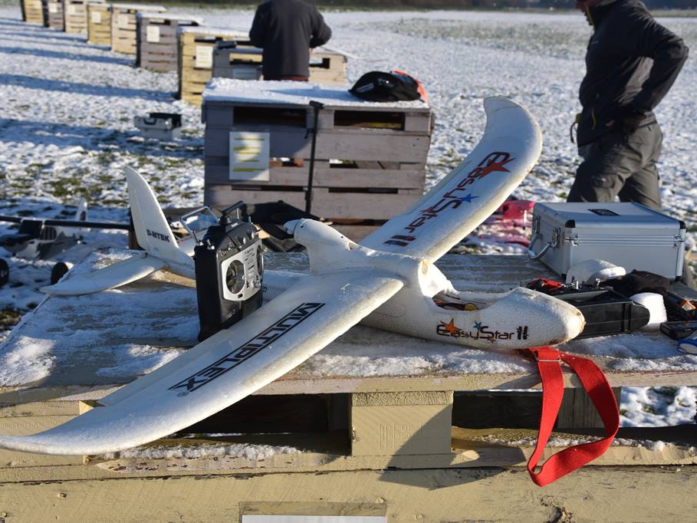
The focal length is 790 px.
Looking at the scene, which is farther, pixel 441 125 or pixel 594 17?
pixel 441 125

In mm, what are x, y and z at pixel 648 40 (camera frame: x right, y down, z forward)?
(2082, -1537, 5525)

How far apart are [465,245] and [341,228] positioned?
47.8 inches

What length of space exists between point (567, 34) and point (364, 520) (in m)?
45.2

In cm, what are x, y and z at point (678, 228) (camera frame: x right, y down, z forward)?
(150, -15, 363)

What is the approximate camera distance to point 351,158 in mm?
6264

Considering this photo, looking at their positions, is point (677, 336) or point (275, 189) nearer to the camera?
point (677, 336)

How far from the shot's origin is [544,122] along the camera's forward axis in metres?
14.0

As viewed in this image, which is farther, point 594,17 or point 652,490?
point 594,17

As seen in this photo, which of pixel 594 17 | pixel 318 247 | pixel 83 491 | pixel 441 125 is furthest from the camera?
pixel 441 125

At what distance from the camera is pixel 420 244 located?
10.3 ft

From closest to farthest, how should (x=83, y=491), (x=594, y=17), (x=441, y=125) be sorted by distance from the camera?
(x=83, y=491) < (x=594, y=17) < (x=441, y=125)

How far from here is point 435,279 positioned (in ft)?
9.50

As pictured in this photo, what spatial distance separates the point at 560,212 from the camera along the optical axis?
3.93 m

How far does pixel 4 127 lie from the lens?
11877 mm

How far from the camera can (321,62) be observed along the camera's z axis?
1136 cm

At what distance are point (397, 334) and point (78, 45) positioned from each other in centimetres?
2621

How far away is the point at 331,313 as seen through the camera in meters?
2.53

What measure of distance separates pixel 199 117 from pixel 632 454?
1185 centimetres

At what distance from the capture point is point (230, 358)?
2.42m

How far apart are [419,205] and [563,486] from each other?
1483 millimetres

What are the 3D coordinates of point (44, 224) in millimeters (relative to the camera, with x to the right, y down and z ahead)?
(-2430, -297, 6247)

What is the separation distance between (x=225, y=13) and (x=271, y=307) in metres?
53.3
